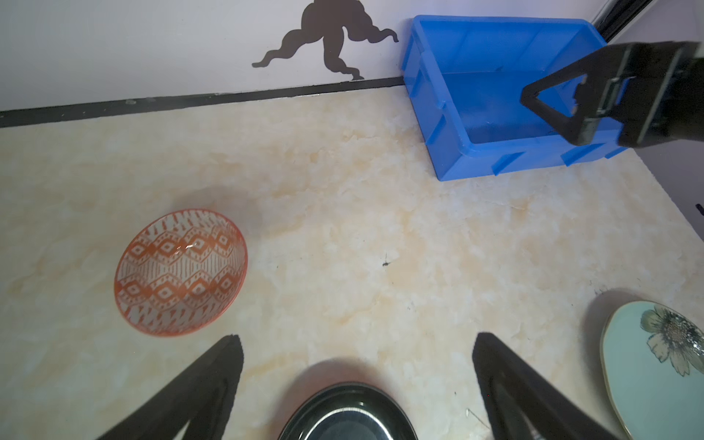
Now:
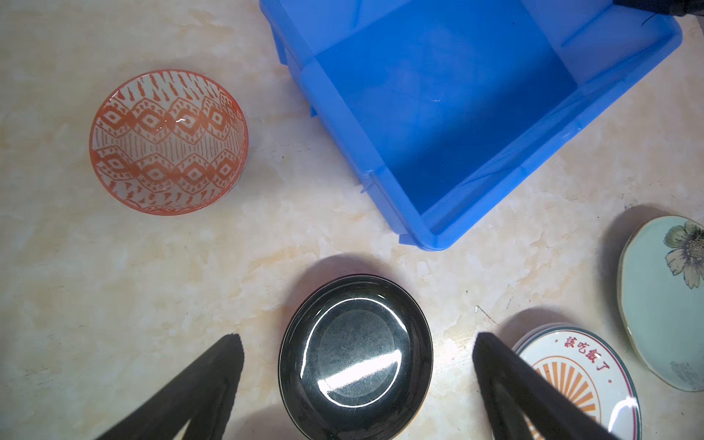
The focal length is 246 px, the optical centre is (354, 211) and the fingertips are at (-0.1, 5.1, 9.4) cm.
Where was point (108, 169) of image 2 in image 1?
[126, 296]
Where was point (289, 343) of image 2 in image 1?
out of view
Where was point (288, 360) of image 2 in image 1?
out of view
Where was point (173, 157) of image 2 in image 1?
[182, 275]
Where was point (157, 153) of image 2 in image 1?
[169, 273]
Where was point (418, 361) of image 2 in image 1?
out of view
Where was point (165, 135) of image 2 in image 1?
[177, 256]
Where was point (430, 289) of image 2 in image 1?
[416, 392]
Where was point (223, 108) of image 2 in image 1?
[229, 233]
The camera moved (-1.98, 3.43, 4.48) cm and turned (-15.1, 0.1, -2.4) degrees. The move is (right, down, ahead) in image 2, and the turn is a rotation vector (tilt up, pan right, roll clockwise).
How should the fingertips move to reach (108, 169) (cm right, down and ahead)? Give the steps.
Match in image 1: (126, 296)
Lens distortion: small, but non-square pixels can throw off triangulation
Depth ≈ 19.6 cm
Right of the camera ≈ -19.7 cm
Down from the camera ≈ -3.1 cm
From the fingertips = (right, down, depth) - fingertips = (-19.7, -3.1, 19.6) - (-0.1, 5.1, 9.4) = (-19.6, -8.2, 10.2) cm
Between the fingers? no
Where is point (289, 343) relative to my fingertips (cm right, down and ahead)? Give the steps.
Match in image 1: out of view, so can't triangulate
Depth ≈ 22.6 cm
Right of the camera ≈ -6.0 cm
Down from the camera ≈ 11.3 cm
From the fingertips = (right, down, depth) - fingertips = (-6.0, 11.3, 22.6) - (-0.1, 5.1, 9.4) = (-5.9, 6.2, 13.2) cm
Between the fingers? no
